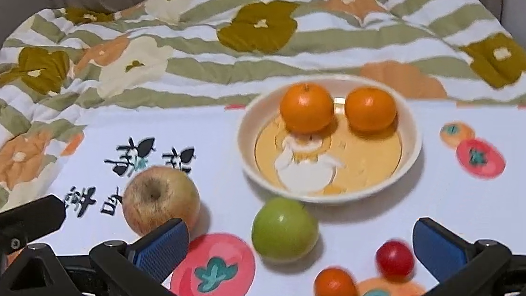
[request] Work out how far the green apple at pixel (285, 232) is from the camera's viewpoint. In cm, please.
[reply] The depth is 26.6cm.
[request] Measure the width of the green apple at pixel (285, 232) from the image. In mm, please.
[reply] Close to 54mm.
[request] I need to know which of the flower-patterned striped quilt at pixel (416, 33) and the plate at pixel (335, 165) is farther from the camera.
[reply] the flower-patterned striped quilt
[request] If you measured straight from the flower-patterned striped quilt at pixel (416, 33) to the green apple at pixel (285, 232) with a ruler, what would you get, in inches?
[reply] The distance is about 29.7in.
